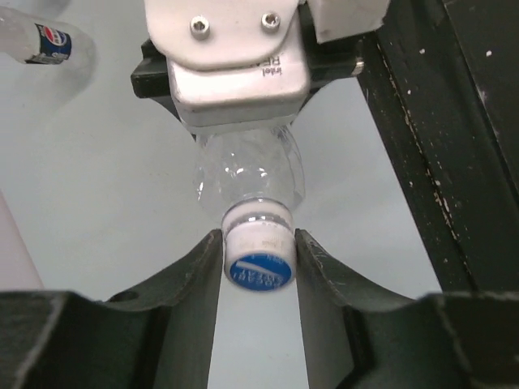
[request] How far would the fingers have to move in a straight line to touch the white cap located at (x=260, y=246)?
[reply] 25 mm.
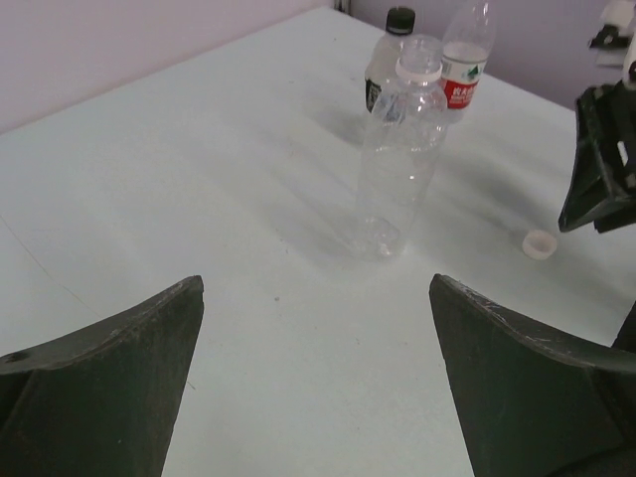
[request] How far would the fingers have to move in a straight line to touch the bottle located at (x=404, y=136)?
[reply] 176 mm.
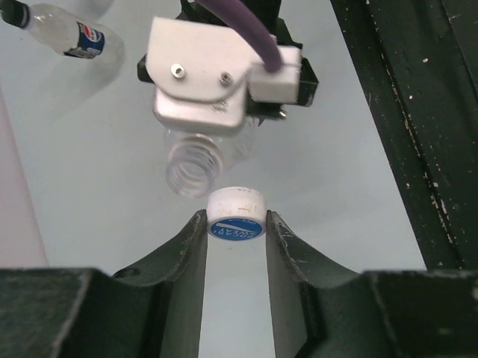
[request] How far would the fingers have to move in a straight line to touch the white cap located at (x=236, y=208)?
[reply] 20 mm.
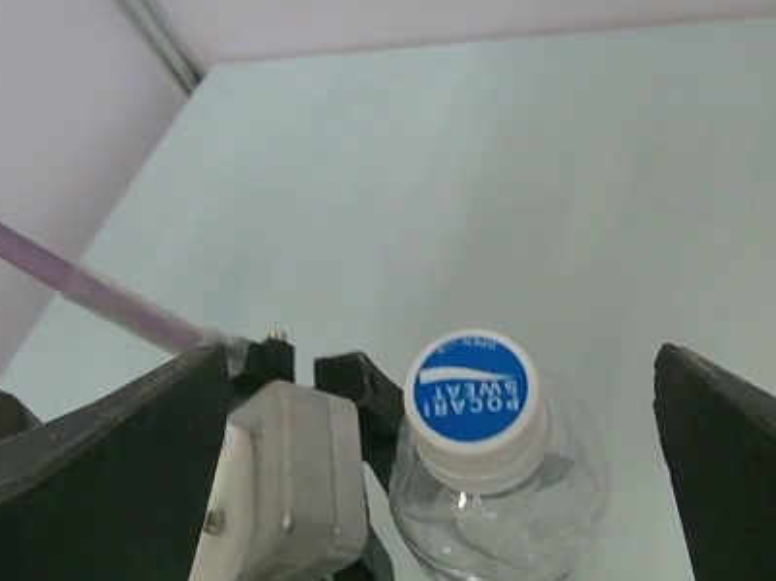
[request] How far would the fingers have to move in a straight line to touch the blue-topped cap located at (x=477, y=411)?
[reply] 28 mm.
